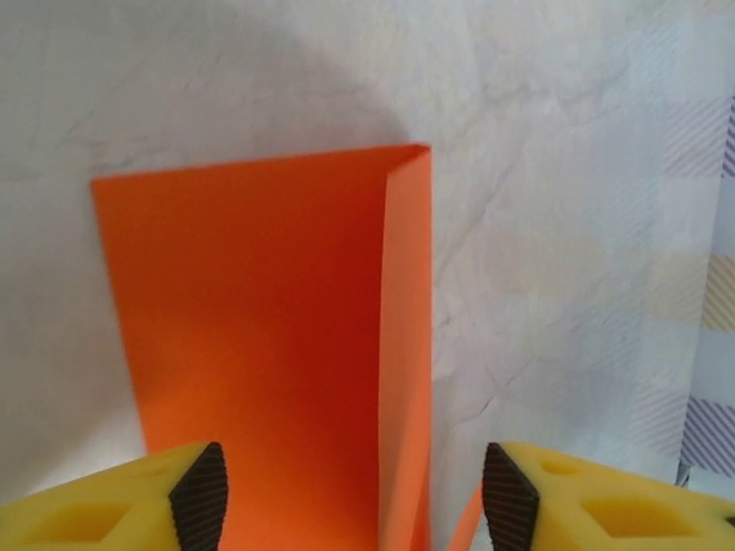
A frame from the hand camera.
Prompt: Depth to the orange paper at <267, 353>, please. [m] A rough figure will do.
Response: 0.12

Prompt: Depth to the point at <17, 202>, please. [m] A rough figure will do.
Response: 0.08

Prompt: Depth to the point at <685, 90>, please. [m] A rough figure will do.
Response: 0.38

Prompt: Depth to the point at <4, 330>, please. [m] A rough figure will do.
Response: 0.08

